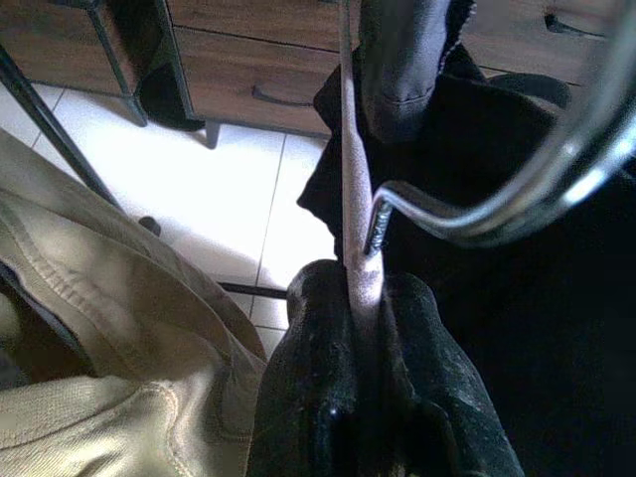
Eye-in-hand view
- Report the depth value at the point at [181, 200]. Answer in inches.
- 33.6 inches
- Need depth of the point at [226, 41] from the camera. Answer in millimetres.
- 619 millimetres
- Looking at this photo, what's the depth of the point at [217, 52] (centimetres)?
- 63.8 centimetres
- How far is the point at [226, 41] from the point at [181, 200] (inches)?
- 14.1 inches
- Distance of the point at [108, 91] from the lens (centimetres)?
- 77.1 centimetres
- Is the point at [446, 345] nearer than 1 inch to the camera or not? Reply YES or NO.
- NO
